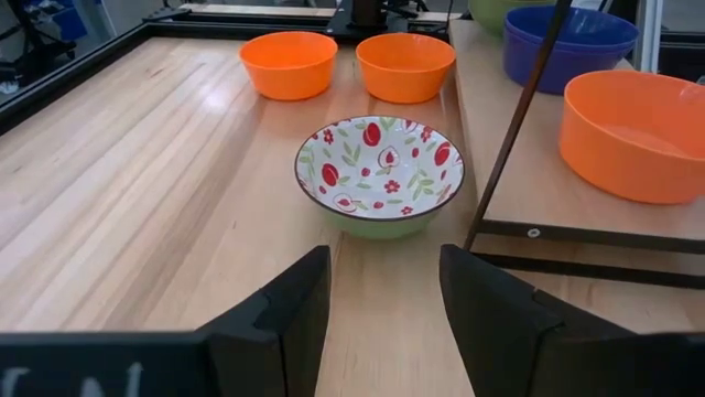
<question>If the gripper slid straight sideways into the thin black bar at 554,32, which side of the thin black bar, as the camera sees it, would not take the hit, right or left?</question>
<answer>right</answer>
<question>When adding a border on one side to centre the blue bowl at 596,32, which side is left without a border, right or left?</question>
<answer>left</answer>
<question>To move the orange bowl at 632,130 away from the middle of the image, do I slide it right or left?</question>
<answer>right</answer>
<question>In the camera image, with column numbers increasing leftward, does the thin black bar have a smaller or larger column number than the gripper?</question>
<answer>smaller</answer>
